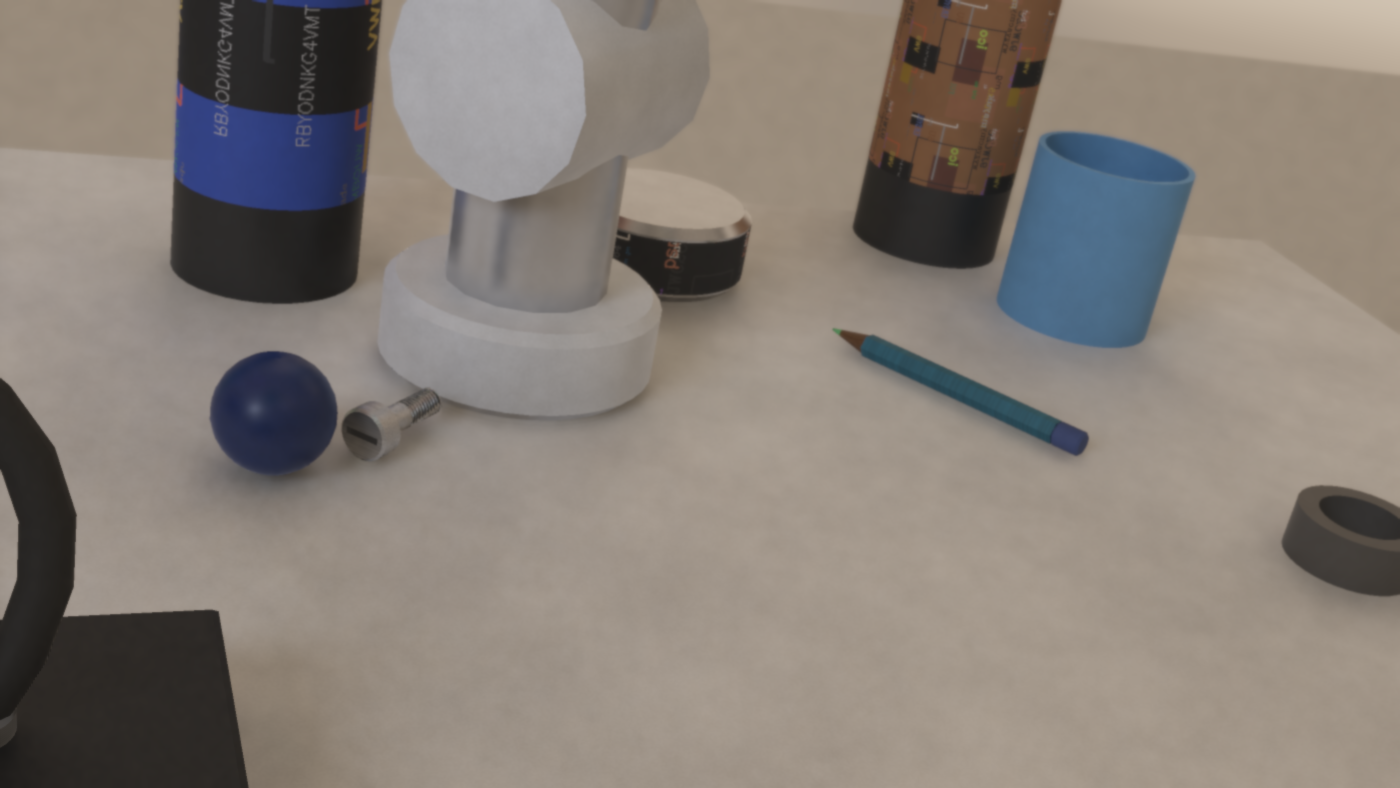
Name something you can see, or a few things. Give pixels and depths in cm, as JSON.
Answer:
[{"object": "mug", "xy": [1094, 238], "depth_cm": 75.4}, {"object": "pencil", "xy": [969, 392], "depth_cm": 68.4}]

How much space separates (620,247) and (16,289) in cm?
24.4

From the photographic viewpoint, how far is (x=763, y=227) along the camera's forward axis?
84.8 centimetres

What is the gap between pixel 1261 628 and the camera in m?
0.563

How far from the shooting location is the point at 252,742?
1.382ft

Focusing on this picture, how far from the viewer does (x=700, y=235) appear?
2.372 ft

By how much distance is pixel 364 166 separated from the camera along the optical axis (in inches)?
26.43

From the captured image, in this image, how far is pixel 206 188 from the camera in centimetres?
64.4

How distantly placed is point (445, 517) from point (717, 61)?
400.5cm

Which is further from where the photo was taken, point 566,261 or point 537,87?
point 566,261

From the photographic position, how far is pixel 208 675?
0.392m

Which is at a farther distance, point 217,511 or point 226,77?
point 226,77

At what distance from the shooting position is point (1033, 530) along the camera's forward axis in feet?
1.965

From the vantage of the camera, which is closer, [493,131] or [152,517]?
[152,517]

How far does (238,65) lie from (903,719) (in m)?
0.347

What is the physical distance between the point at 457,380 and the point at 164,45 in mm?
3372

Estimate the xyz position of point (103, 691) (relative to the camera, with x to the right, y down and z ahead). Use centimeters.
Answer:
(-13.7, 6.8, 38.0)

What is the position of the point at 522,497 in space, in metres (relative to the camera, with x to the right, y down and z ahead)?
(-0.060, 0.035, 0.557)
